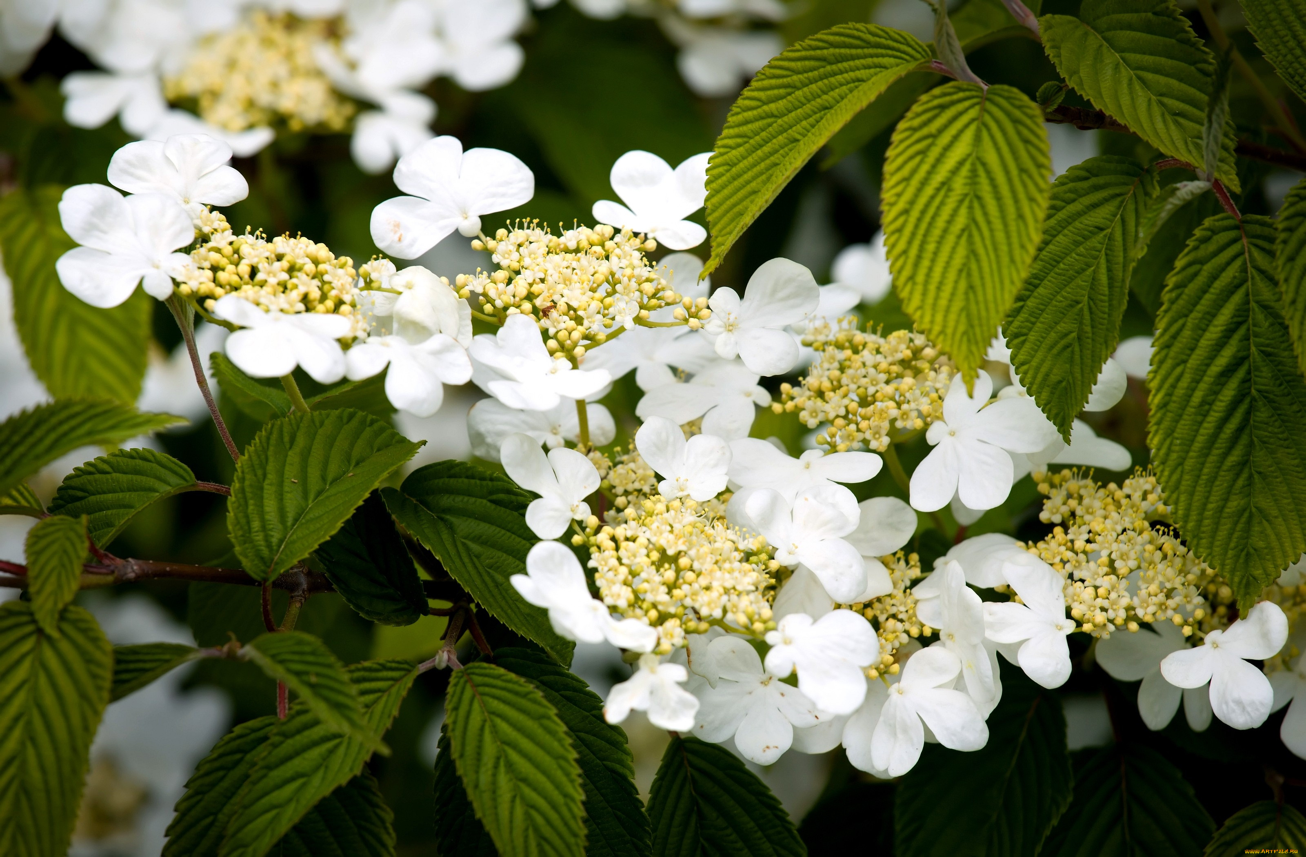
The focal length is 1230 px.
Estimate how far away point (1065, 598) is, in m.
0.260
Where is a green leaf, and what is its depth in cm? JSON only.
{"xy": [964, 212], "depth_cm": 22.8}
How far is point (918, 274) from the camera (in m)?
0.229
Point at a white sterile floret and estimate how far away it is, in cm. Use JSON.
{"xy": [447, 195], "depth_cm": 27.6}
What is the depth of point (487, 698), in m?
0.247
